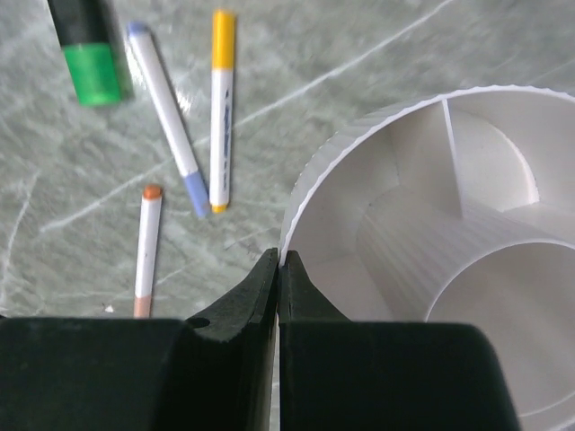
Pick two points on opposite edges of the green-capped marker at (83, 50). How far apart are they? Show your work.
Actual span ~ 2.6 cm
Opposite edges: (65, 55), (109, 44)
Span in the image = sqrt((109 - 65)**2 + (55 - 44)**2) = 45 px
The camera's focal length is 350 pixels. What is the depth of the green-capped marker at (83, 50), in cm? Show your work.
Depth = focal length * actual span / span in the image = 350 * 2.6 / 45 = 20.2 cm
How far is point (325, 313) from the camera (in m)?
0.081
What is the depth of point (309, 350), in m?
0.032
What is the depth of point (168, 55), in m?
0.212
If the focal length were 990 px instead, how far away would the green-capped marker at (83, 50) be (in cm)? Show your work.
Depth = focal length * actual span / span in the image = 990 * 2.6 / 45 = 57.2 cm
